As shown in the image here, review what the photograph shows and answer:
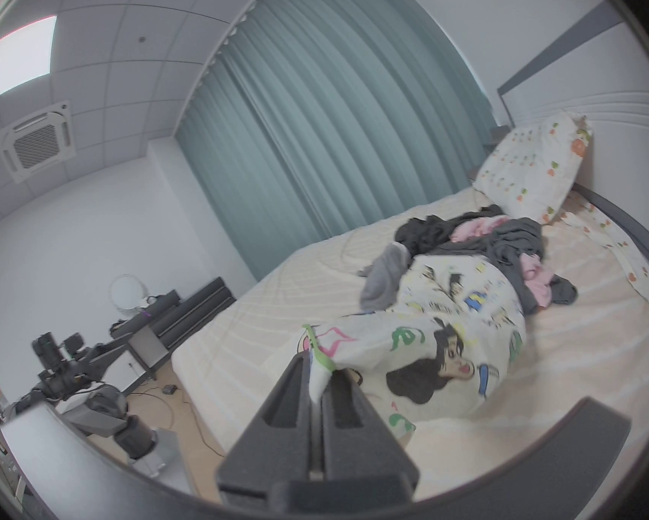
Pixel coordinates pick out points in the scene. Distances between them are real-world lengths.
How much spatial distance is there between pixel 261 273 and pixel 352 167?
2013 millimetres

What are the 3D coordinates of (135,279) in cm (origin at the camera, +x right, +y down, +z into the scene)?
(-251.5, 29.9, 191.1)

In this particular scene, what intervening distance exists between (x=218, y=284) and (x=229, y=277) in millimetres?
199

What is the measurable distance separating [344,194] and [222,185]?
172.7cm

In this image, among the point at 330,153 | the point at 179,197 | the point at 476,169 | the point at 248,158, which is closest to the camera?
the point at 476,169

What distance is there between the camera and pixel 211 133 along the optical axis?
6.405 feet

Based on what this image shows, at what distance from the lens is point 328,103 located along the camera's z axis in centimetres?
130.5

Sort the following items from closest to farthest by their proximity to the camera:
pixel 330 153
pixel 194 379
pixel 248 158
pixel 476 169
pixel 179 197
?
1. pixel 194 379
2. pixel 476 169
3. pixel 330 153
4. pixel 248 158
5. pixel 179 197

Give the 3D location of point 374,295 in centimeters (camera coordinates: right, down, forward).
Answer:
(13.1, 9.2, 50.0)

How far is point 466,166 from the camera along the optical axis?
1.195 metres

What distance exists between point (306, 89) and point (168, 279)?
2887 mm

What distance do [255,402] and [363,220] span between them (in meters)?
1.590

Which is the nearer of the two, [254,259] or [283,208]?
[283,208]

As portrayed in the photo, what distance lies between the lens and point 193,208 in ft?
7.948

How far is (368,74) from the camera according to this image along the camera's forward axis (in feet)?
3.512

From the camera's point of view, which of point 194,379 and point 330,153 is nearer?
point 194,379

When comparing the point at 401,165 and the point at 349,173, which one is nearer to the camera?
the point at 401,165

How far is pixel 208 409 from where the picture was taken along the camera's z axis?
0.429m

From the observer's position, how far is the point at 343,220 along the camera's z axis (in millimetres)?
1817

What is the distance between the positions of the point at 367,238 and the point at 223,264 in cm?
230.7

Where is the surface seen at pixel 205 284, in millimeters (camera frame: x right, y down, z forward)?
(-1835, 392, 2689)

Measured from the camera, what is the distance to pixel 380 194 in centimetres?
154.3

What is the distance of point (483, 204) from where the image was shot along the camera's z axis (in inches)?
27.38
